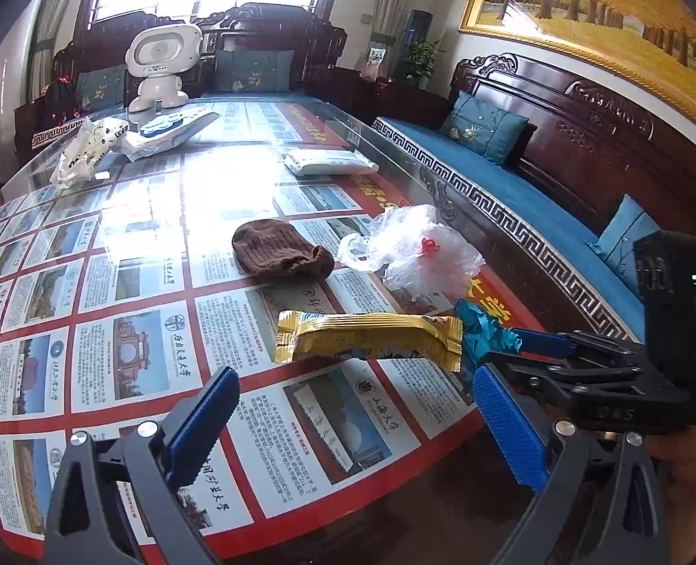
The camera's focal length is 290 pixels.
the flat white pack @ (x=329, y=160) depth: 394 mm
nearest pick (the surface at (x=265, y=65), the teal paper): the teal paper
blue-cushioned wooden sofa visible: true
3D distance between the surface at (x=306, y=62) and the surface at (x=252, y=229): 2027 mm
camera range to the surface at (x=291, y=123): 624 mm
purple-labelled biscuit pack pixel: purple-labelled biscuit pack not found
